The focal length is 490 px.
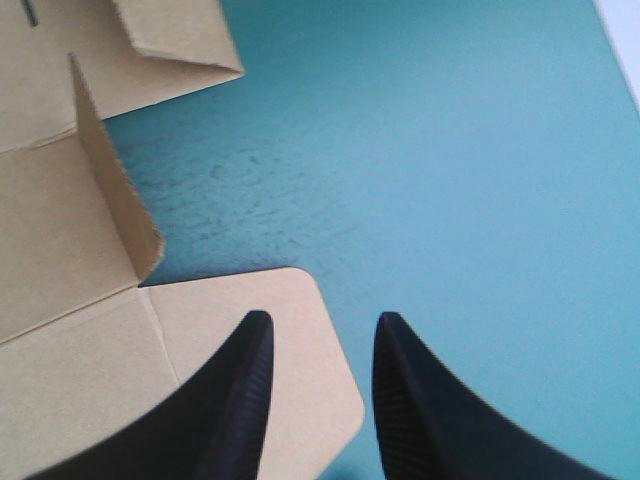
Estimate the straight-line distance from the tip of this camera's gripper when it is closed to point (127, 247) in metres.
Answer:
0.184

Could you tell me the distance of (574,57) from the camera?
1.325 ft

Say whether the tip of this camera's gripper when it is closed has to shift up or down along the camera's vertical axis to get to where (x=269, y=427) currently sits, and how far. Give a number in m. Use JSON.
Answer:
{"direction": "down", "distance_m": 0.099}

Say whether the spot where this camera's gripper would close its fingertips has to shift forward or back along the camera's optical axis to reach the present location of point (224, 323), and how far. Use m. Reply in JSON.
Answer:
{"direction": "forward", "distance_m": 0.178}

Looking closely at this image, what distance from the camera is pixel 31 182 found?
0.869 feet

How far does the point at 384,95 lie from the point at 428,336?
17.4 cm

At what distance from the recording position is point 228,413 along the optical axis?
2.96 inches

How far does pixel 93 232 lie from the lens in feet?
0.898

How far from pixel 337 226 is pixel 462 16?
186 mm

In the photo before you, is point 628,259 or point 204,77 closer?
point 204,77

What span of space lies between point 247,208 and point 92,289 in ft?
0.328

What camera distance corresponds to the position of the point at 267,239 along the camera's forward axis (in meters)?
0.319

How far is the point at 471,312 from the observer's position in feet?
1.200

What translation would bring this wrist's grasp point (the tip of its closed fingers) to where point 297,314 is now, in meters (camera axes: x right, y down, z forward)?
(-0.015, 0.031, 0.196)

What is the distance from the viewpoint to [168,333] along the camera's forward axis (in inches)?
11.31

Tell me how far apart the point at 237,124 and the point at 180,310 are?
0.394 ft

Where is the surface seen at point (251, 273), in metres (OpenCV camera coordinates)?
(-0.042, 0.036, 0.310)

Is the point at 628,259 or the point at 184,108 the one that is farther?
the point at 628,259

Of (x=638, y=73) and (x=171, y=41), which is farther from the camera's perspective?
(x=638, y=73)

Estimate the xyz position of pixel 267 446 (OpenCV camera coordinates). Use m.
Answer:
(-0.032, 0.142, 0.307)

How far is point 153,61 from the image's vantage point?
29.2 cm

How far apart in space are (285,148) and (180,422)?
0.263 meters

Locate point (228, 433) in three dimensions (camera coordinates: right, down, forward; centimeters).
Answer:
(-1.3, 3.0, 7.0)

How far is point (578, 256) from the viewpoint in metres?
0.398

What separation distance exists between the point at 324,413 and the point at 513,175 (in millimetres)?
224
